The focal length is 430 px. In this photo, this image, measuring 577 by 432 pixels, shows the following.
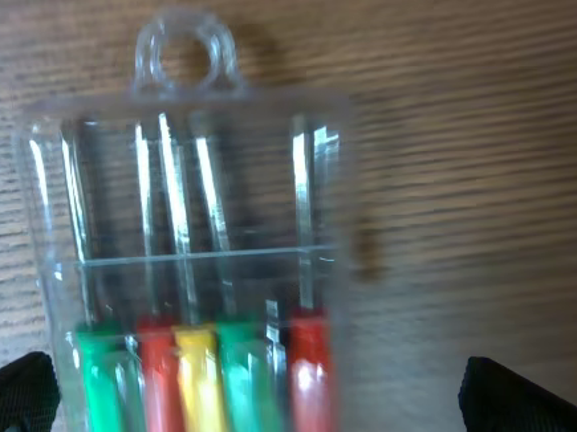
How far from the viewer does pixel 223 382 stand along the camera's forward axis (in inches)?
4.21

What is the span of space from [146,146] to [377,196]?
61 millimetres

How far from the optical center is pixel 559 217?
127mm

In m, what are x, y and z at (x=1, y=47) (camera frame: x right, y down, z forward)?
(-0.066, -0.039, 0.094)

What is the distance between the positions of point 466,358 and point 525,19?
0.314 ft

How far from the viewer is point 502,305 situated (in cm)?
13.1

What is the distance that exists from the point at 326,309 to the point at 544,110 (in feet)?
0.26

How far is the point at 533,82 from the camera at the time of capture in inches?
4.56

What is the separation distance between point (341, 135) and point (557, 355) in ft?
0.33

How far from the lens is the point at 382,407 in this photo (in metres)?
0.13

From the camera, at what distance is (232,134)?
10.7 cm

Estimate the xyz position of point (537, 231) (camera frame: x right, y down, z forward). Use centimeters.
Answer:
(7.1, 0.4, 12.7)

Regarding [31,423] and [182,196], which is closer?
[31,423]

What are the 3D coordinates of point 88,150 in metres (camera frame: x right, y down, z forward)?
(-0.049, -0.016, 0.102)

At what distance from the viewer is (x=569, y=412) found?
0.230 ft

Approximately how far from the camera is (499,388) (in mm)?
84

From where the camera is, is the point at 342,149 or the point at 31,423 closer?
the point at 31,423

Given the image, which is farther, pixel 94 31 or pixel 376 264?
pixel 376 264

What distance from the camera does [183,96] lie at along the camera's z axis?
103 mm

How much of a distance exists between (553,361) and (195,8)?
146 millimetres

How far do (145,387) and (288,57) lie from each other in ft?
0.29
